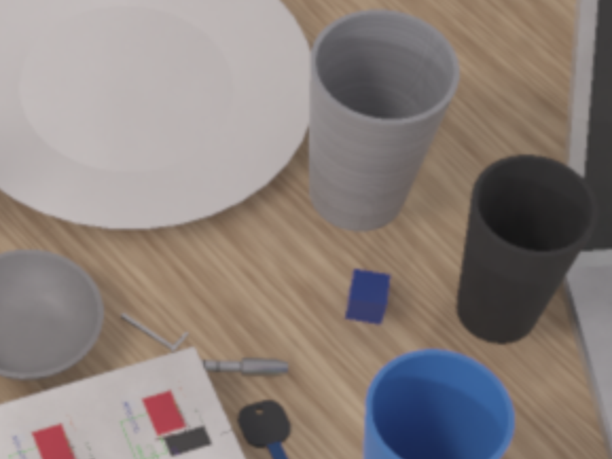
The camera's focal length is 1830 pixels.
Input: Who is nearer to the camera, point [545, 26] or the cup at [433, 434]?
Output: cup at [433, 434]
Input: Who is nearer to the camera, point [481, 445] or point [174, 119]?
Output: point [481, 445]
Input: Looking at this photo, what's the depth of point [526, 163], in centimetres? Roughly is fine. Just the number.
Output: 99
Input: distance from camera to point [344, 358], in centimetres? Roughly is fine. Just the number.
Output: 102
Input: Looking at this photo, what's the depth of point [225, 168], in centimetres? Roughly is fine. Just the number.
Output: 107
